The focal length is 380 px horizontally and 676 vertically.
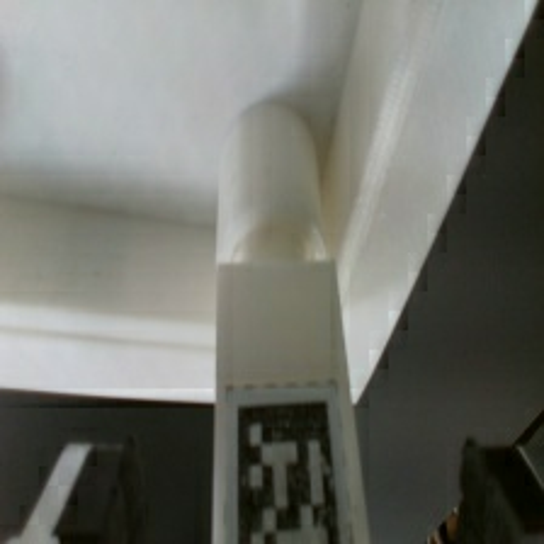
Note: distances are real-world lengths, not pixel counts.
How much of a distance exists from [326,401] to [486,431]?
0.20 m

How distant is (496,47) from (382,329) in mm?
64

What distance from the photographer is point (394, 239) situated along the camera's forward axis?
114mm

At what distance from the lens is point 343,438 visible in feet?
0.27

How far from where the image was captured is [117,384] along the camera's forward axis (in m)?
0.14

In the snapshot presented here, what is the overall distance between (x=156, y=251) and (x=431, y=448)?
19.7cm

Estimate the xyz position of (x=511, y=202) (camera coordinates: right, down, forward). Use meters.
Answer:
(0.093, -0.014, 0.152)

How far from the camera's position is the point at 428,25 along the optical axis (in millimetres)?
83

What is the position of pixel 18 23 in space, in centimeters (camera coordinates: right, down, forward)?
(-7.0, -3.7, 10.4)

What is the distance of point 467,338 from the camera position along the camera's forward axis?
0.19 metres

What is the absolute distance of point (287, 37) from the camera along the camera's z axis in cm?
11.1

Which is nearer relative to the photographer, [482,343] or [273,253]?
[273,253]

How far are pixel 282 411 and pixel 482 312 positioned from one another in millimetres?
139

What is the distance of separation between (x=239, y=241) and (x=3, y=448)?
189 mm

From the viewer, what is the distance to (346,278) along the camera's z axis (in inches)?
4.77

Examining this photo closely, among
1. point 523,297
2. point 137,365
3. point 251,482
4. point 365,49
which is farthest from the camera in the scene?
point 523,297

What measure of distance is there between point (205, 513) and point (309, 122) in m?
0.21

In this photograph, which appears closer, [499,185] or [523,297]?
[499,185]

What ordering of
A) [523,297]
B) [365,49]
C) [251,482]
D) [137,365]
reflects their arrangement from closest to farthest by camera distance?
[251,482]
[365,49]
[137,365]
[523,297]

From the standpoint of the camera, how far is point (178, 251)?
135 millimetres

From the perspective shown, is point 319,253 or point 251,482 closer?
point 251,482

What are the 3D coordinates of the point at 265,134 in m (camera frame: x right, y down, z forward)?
(-0.003, -0.023, 0.116)

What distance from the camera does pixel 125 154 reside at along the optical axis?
0.13 m
